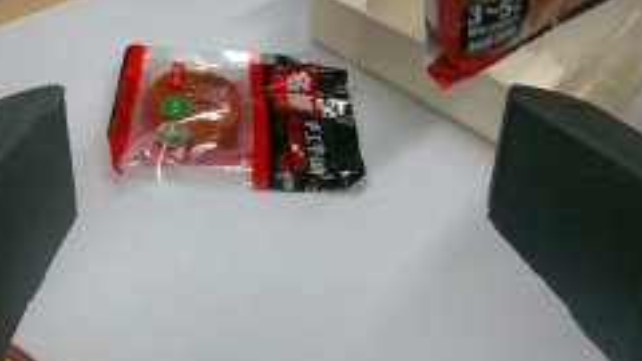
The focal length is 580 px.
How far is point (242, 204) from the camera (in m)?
0.330
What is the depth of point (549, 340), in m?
0.279
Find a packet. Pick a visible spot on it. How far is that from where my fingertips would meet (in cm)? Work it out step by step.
Where the fingertips would meet: at (274, 120), depth ≈ 10.8 cm
Packet: at (215, 110), depth ≈ 35.6 cm
Ahead = object depth − fingertip depth = 35.6 − 10.8 = 24.8 cm
Right of the fingertips ≈ -2.5 cm
Down from the fingertips ≈ -1.6 cm
Total distance = √(ahead² + right² + down²) = √(24.8² + (-2.5)² + (-1.6)²) = 25.0 cm
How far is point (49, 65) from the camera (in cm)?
41.1
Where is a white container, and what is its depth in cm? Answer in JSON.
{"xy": [592, 60], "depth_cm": 36.1}
